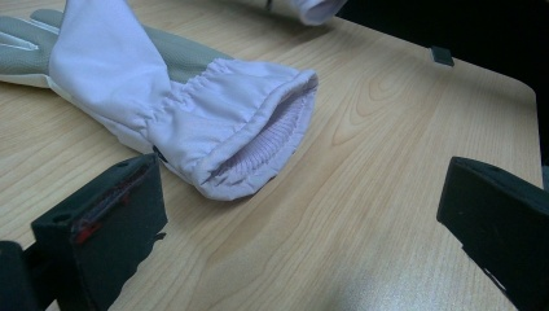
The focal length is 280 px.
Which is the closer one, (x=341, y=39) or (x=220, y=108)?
(x=220, y=108)

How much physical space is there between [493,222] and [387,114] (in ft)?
0.542

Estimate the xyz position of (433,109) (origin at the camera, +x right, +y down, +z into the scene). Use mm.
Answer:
(136, -40, 240)

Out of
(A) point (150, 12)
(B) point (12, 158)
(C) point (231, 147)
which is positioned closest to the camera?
(C) point (231, 147)

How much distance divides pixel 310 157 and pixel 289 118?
0.095 feet

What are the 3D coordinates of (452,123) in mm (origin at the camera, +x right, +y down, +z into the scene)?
(145, -26, 227)

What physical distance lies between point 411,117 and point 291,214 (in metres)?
0.144

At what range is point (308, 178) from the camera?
0.165 metres

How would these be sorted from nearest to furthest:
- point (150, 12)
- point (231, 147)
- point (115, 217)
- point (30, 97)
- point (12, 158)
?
point (115, 217)
point (231, 147)
point (12, 158)
point (30, 97)
point (150, 12)

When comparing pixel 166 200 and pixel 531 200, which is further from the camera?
pixel 166 200

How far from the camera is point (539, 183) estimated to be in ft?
0.615

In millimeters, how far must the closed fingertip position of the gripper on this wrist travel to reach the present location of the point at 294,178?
50

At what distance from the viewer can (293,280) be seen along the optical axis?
0.397ft

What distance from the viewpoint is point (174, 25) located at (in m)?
0.295

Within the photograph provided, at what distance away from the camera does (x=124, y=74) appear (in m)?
0.162

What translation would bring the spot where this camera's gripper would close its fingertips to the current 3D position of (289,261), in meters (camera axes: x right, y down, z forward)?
(-0.003, 0.040, 0.014)

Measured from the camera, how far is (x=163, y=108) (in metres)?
0.142

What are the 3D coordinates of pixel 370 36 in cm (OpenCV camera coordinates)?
(11.7, -14.4, 34.0)

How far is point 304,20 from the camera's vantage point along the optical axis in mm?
296

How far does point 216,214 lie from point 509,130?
0.248 meters

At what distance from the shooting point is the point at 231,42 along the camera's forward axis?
282 mm

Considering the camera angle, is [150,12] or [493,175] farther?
[150,12]

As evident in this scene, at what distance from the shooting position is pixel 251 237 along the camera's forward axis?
0.133 metres

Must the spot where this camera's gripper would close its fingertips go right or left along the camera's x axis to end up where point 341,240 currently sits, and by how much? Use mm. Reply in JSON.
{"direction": "right", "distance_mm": 23}

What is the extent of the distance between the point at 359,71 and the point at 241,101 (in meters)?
0.171

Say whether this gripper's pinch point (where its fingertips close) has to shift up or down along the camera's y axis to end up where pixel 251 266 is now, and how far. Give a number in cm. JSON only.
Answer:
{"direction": "down", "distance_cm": 4.1}
